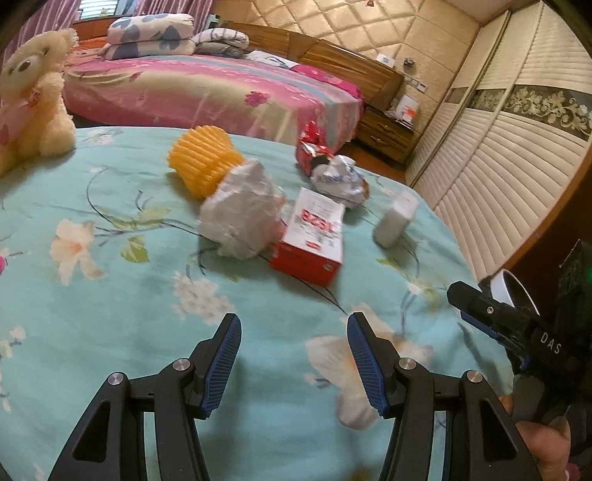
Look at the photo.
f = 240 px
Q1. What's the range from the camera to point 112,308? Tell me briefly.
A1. The depth of point 112,308 is 121 mm.

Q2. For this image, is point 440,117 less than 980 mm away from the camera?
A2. No

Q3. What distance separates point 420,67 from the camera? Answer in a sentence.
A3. As far as I can tell, point 420,67 is 1692 mm from the camera.

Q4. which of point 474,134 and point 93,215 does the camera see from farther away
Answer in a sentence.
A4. Between point 93,215 and point 474,134, the one that lies farther from the camera is point 474,134.

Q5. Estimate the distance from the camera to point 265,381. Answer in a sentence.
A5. The estimated depth of point 265,381 from the camera is 128 mm.

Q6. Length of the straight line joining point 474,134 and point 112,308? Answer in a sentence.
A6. The real-world distance between point 474,134 and point 112,308 is approximately 1516 mm.

